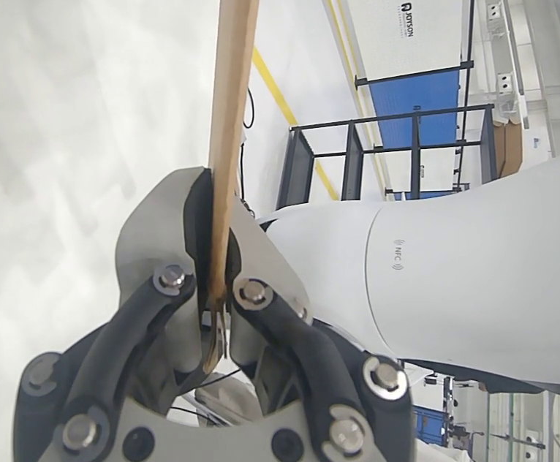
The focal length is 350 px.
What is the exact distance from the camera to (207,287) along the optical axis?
0.114 meters

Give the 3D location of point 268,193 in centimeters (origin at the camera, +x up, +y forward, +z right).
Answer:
(21.3, 200.2, -6.5)

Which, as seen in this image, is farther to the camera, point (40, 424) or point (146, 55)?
point (146, 55)

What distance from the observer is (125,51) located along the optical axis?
0.277 m

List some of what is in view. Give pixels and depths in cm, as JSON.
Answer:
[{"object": "black metal rack", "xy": [417, 149], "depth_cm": 196.9}]

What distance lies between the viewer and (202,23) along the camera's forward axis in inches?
15.35

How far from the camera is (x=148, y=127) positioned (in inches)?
12.29

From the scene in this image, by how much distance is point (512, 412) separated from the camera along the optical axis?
497.8 cm

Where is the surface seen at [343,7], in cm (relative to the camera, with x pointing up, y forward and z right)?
(199.9, 307.8, 58.3)

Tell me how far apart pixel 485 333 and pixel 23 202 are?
43.6cm

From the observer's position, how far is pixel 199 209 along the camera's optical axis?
0.375 ft

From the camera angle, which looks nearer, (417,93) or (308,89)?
(308,89)

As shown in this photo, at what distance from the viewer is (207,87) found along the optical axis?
40.7 cm

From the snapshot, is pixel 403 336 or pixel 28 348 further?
pixel 403 336

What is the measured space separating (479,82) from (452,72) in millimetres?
699

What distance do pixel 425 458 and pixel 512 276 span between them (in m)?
0.595

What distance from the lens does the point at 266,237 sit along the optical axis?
0.114m

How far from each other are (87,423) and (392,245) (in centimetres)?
43.3
